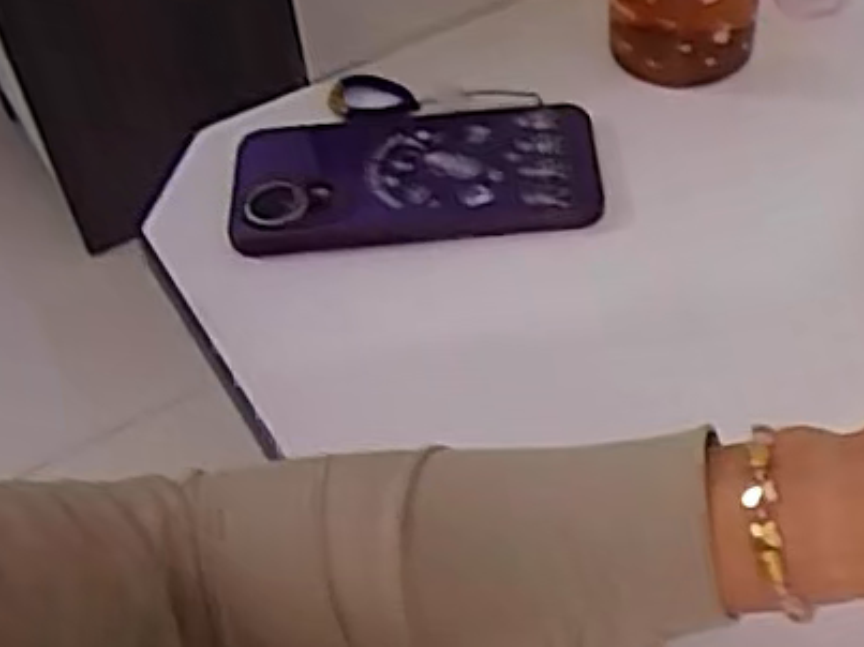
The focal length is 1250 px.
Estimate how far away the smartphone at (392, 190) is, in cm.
55.6
